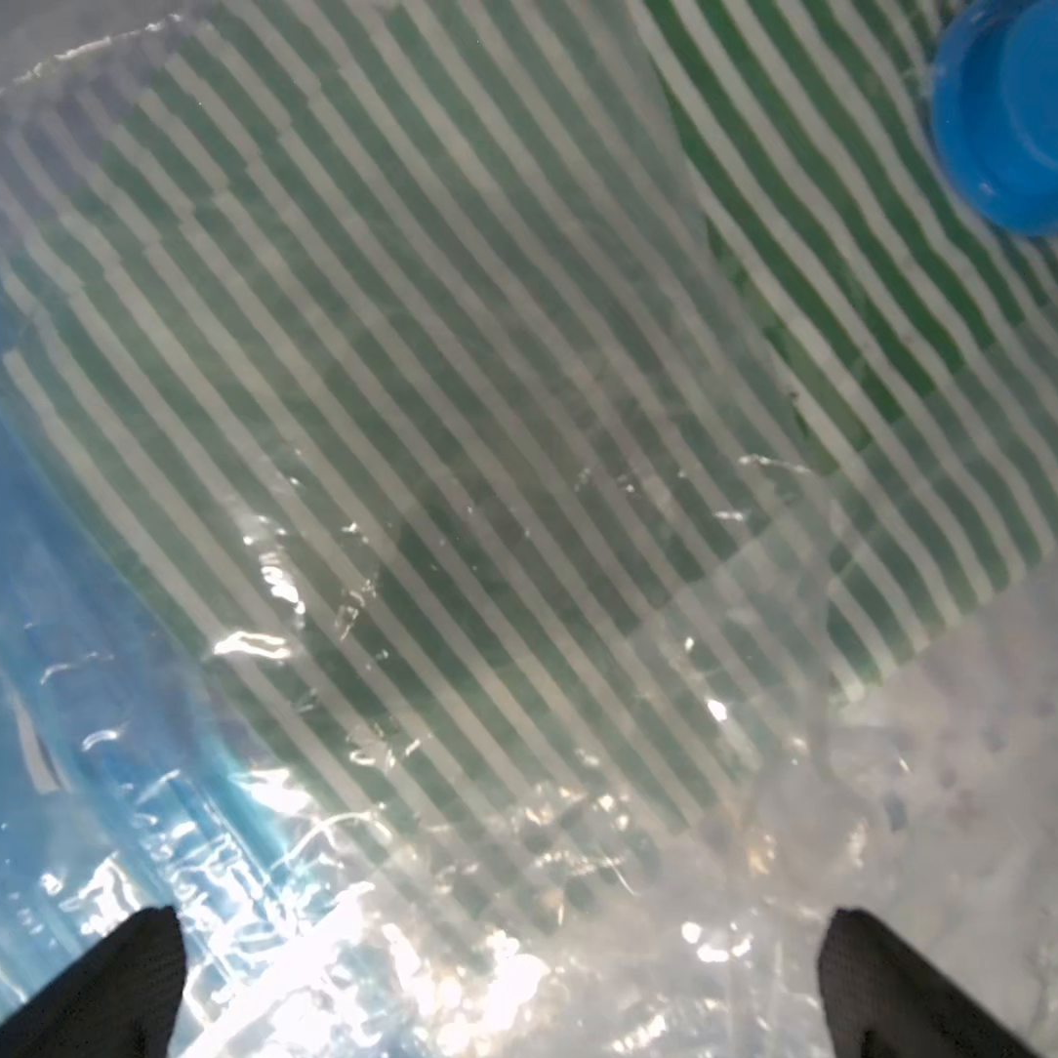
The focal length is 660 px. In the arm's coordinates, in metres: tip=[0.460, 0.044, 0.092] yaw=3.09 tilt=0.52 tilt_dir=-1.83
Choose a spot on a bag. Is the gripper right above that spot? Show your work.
Bag: pixel (922, 791)
Going straight down, the gripper lands at: (487, 819)
Offset right in the picture ~ 0.125 m
Offset up in the picture ~ -0.001 m
Picture right, in the arm's axes = (cos(yaw), sin(yaw)) = (cos(3.09), sin(3.09)) = (-0.999, 0.052)
Picture up, in the arm's axes = (-sin(yaw), cos(yaw)) = (-0.052, -0.999)
Move = offset right * picture right + offset up * picture up = 0.125 * (-0.999, 0.052) + (-0.001) * (-0.052, -0.999) = (-0.125, 0.007) m
New position = tip + move = (0.460, 0.044) + (-0.125, 0.007) = (0.335, 0.051) m
Distance to move = sqrt((-0.125)**2 + 0.007**2) = 0.125 m
Lined up (within 0.02 m)? 0.125 >= 0.02, so no
